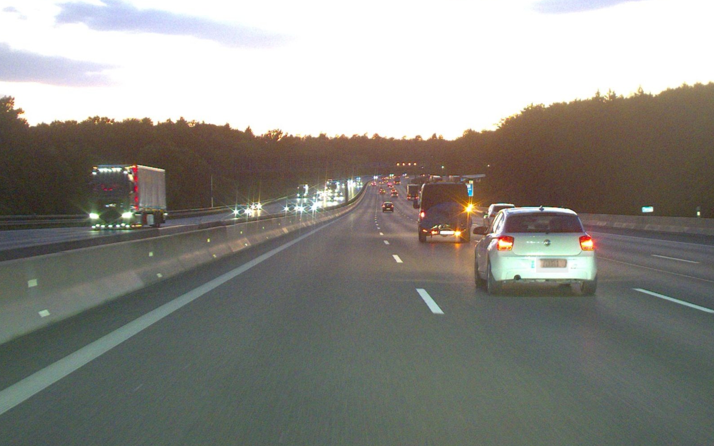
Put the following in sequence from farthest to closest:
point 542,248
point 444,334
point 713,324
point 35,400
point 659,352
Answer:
point 542,248
point 713,324
point 444,334
point 659,352
point 35,400

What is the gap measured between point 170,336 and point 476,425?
7124 millimetres

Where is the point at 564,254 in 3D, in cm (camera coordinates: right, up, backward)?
(312, -47, -2312)

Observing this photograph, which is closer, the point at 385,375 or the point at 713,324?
the point at 385,375

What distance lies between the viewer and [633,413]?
36.5 ft

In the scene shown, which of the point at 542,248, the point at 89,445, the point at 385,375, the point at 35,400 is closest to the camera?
the point at 89,445

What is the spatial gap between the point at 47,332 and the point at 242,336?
2187 mm

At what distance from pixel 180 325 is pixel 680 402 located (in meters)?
8.20

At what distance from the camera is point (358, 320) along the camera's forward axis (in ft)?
63.8

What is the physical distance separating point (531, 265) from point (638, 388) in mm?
10543

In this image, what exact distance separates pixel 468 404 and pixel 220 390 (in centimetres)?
212

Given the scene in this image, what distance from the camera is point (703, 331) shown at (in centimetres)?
1799

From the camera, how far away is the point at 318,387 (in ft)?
40.9

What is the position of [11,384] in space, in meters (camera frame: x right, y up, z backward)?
(-2.83, -1.32, -12.58)

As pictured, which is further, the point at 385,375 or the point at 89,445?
the point at 385,375

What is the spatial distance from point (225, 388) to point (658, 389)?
351cm

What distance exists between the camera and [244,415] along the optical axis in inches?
425

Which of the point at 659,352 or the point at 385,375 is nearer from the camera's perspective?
the point at 385,375

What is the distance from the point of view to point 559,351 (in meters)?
15.5

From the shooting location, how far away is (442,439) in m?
9.88

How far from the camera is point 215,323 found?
18574 mm

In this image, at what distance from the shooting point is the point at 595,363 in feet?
47.4

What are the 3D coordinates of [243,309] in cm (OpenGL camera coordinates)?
(-158, -119, -2127)
